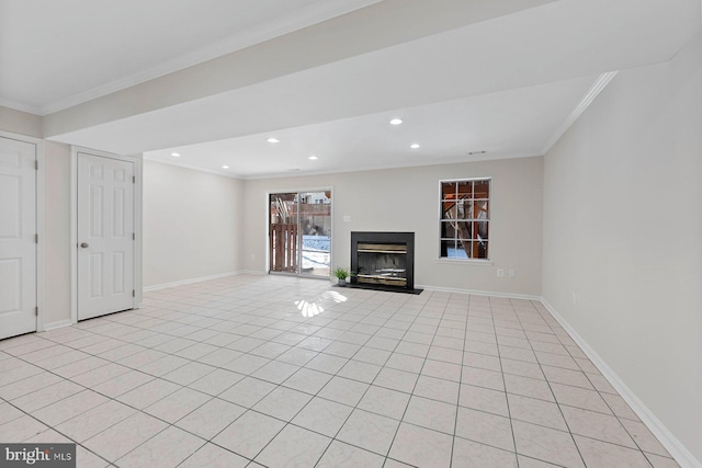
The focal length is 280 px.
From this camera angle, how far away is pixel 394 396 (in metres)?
2.06

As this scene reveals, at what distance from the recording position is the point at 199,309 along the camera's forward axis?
4176 millimetres

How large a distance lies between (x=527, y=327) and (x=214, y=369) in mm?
3514

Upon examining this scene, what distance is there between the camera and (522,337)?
3.20 meters

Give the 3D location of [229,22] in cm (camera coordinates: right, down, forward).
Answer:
(-78, -136, 182)

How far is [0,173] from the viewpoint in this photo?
9.73ft

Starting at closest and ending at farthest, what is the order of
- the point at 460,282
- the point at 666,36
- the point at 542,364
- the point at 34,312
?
the point at 666,36 → the point at 542,364 → the point at 34,312 → the point at 460,282

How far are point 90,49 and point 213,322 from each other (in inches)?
115

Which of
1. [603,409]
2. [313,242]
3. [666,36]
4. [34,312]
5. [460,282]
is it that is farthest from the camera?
[313,242]

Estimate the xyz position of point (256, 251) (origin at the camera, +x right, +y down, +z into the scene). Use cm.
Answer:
(-249, 46, 745)

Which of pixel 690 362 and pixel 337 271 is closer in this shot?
pixel 690 362

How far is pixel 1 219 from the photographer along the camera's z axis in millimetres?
2971

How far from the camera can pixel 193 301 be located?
4.61 meters

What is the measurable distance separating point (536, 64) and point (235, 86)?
196cm

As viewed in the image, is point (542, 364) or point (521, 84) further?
point (542, 364)

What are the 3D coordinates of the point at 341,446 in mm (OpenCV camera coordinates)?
(-52, 1188, 1586)

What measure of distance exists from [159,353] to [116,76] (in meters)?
2.56

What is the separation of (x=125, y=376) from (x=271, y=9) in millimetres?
2901

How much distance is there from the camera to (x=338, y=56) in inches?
65.9

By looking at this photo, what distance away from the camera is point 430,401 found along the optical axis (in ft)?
6.57

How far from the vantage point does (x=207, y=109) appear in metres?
2.38

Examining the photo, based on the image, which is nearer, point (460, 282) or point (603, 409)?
point (603, 409)

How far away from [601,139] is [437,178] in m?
3.03
